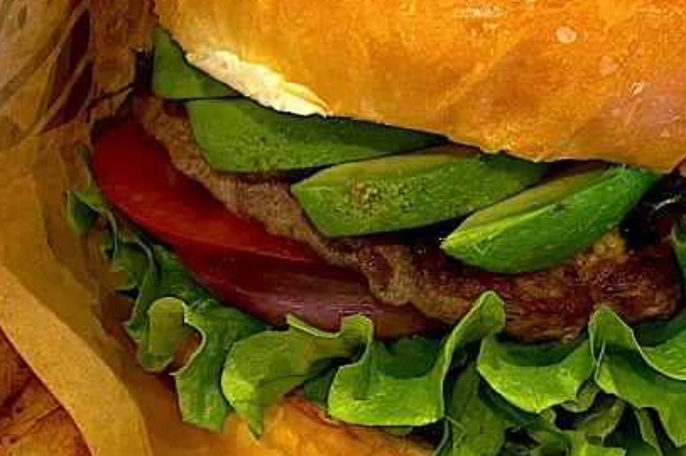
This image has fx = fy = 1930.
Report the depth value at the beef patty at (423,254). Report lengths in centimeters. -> Its depth is about 28.6 cm.
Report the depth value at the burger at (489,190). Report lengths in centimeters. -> Its depth is about 27.9 cm.
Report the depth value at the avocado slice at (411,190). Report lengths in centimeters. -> Its depth is about 27.4 cm.
